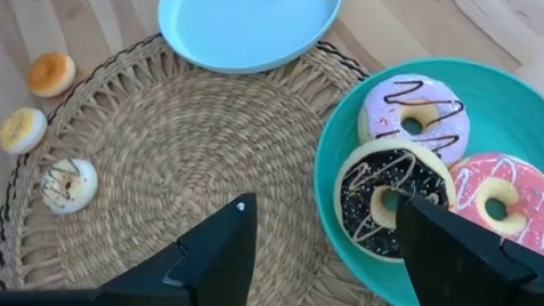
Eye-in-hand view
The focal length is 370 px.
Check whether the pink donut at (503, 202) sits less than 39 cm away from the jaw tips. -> Yes
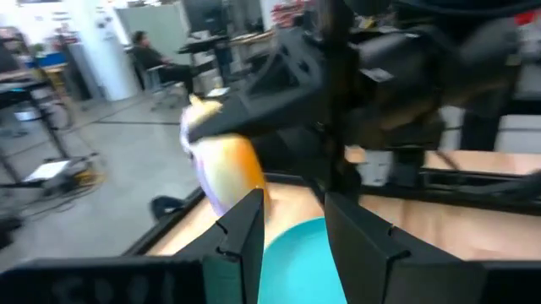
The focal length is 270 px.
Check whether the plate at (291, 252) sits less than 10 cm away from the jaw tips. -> No
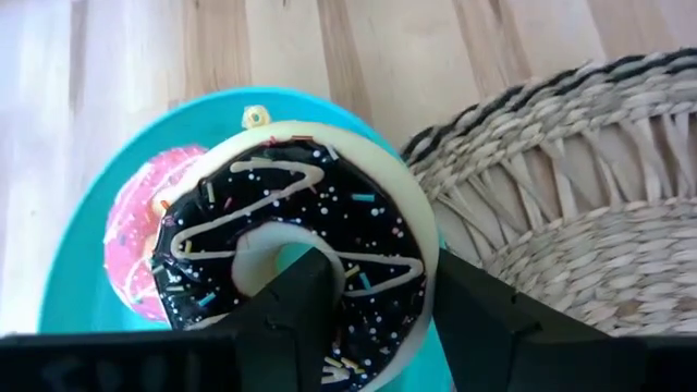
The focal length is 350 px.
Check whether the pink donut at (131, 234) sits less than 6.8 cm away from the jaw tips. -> No
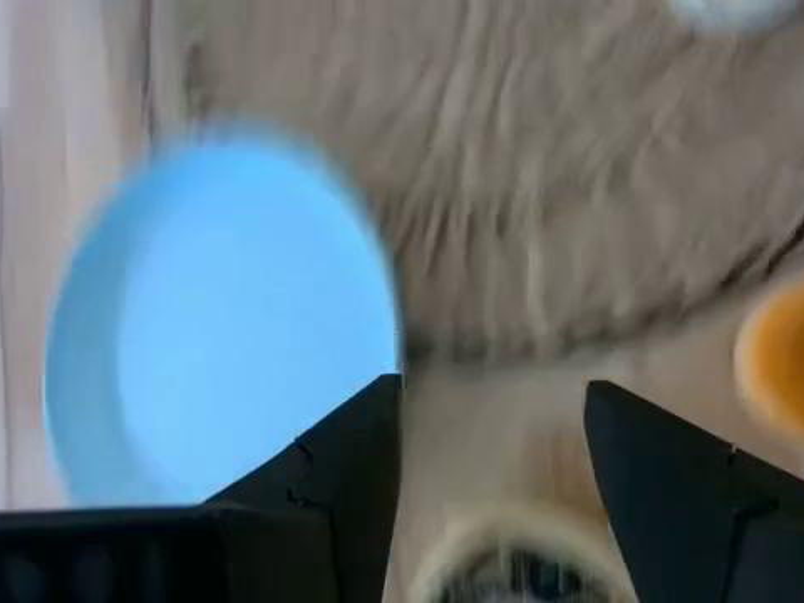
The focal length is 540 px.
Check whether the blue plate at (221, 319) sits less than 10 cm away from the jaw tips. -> No
